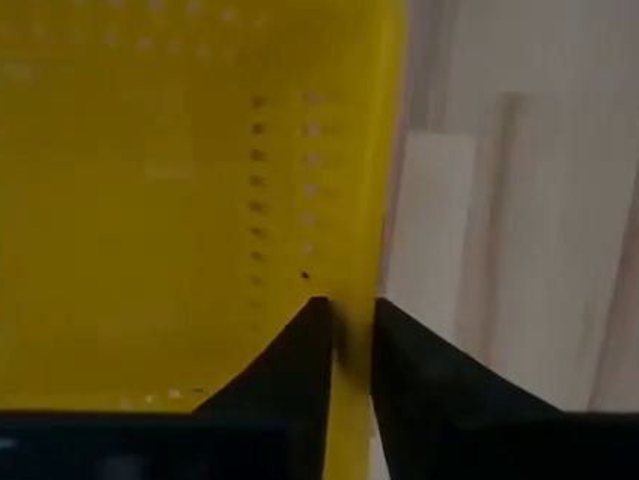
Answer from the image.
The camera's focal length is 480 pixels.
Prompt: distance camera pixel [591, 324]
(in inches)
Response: I'd say 11.7 in.

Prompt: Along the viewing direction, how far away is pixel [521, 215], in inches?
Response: Looks like 11.3 in.

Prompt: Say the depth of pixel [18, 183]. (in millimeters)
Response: Somewhere near 170 mm.

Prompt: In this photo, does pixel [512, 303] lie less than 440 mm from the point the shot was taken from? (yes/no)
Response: Yes

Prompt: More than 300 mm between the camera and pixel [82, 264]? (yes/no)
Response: No

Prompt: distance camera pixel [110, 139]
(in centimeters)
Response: Pixel [110, 139] sits about 17.3 cm away.

